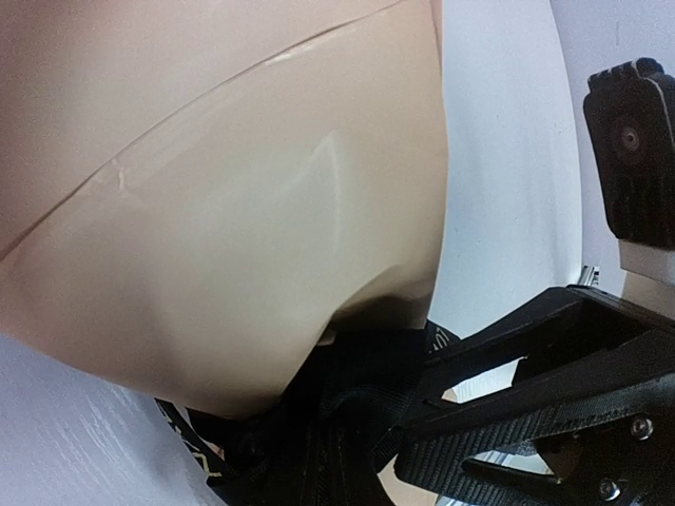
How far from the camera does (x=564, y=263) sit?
47.1 cm

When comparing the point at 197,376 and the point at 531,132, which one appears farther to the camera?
the point at 531,132

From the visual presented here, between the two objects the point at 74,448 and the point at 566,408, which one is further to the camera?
the point at 74,448

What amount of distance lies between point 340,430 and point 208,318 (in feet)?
0.143

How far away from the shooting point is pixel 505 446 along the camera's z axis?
2.56 inches

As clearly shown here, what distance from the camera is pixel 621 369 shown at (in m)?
0.061

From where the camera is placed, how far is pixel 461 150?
23.9cm

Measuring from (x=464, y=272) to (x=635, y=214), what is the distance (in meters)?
0.168

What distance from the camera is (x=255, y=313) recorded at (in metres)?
0.068

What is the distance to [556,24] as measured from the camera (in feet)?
1.496

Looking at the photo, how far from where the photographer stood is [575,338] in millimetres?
107

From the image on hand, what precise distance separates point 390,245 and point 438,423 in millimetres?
42

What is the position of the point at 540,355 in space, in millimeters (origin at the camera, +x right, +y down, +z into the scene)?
(79, 41, 114)

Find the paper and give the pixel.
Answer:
[211, 191]

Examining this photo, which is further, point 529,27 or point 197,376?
point 529,27

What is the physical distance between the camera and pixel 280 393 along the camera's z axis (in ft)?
0.270

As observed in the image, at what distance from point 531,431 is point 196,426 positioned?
8.9 centimetres

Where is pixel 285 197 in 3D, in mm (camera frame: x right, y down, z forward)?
(-7, -8, 59)
